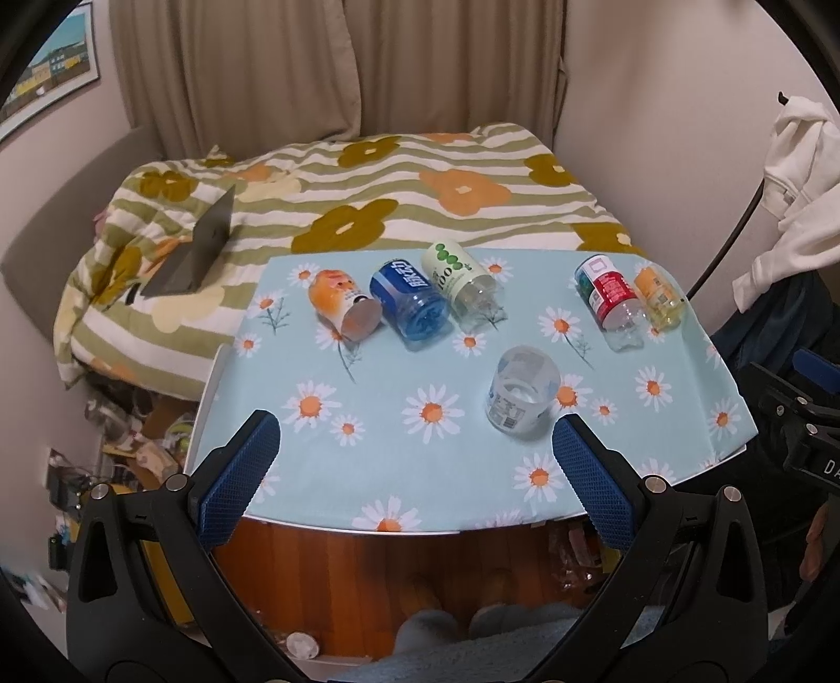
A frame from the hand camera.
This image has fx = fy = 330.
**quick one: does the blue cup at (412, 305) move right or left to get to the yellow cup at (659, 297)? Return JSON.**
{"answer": "right"}

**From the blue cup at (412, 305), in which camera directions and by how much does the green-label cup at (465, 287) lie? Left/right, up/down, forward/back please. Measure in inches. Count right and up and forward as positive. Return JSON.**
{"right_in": 2.4, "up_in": 0.9, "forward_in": 0.8}

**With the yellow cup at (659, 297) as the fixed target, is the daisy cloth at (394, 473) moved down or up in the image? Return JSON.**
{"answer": "up"}

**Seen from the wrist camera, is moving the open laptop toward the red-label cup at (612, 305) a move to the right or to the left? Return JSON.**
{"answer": "right"}

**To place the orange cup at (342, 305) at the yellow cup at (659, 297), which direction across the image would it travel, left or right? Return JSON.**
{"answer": "right"}

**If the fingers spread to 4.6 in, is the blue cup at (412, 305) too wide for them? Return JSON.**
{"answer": false}

